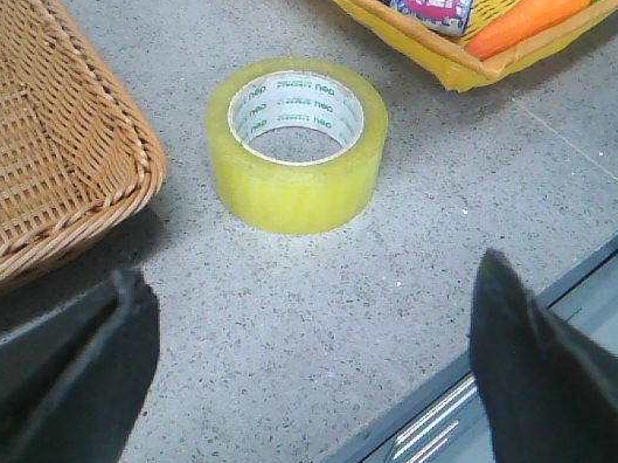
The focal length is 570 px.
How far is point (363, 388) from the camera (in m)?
0.289
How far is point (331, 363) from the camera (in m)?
0.297
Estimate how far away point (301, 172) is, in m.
0.315
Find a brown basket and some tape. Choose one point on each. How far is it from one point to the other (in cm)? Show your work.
Brown basket: pixel (60, 159), depth ≈ 35.2 cm
Tape: pixel (279, 195), depth ≈ 31.8 cm
Difference in the image plane ≈ 13.9 cm
Depth difference = 35.2 - 31.8 = 3.4 cm
Total distance = √(difference in the image plane² + depth difference²) = √(13.9² + 3.4²) = 14.3 cm
